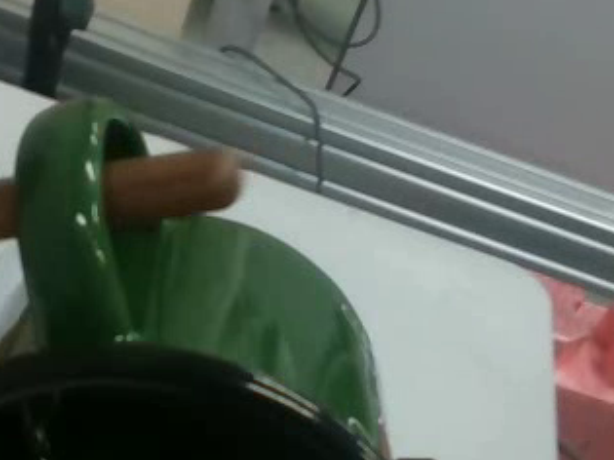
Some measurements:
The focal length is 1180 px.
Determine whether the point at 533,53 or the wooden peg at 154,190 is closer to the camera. The wooden peg at 154,190.
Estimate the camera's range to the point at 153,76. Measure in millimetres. 931mm.
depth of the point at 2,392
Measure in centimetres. 14.1cm.
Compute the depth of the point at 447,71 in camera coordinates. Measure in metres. 1.180m.
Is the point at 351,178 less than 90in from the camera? Yes.
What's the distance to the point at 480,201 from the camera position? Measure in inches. 37.5in.
